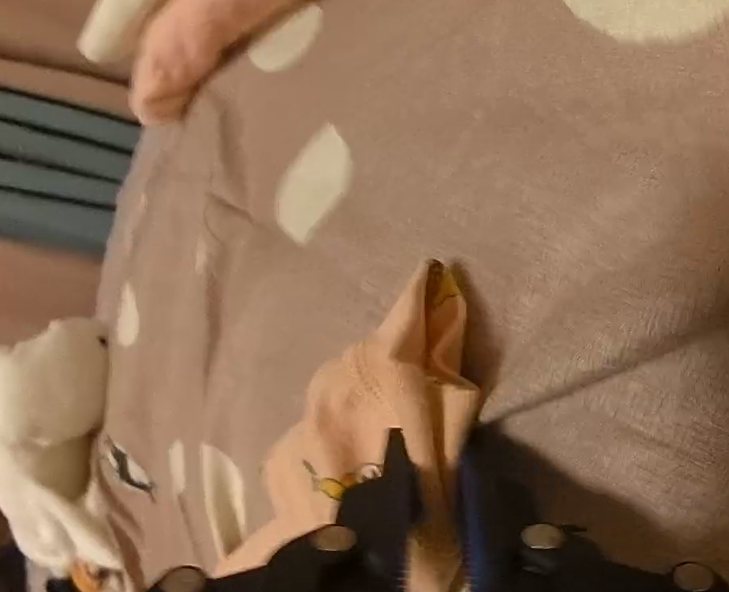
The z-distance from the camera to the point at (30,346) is 0.468 meters.
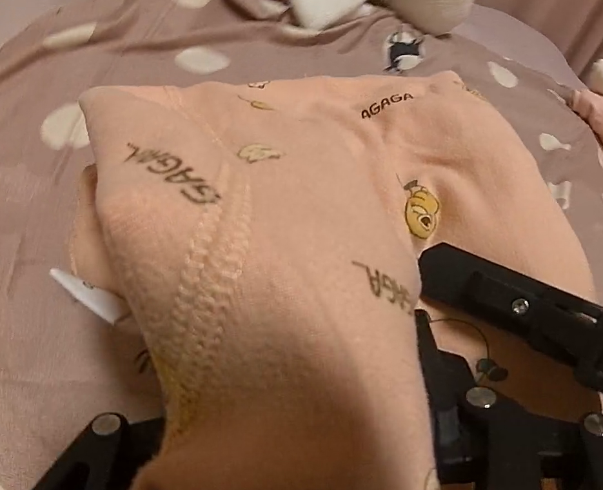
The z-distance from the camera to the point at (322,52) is 0.510 meters.
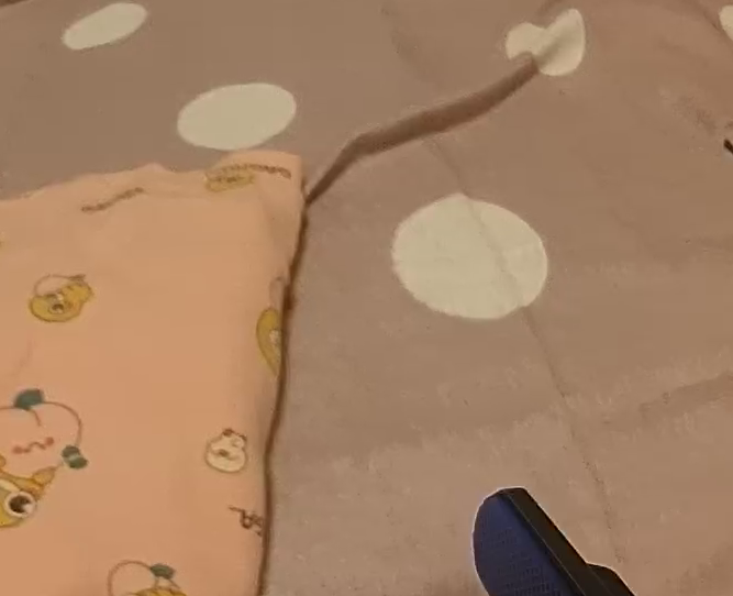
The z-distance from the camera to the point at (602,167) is 0.305 meters.
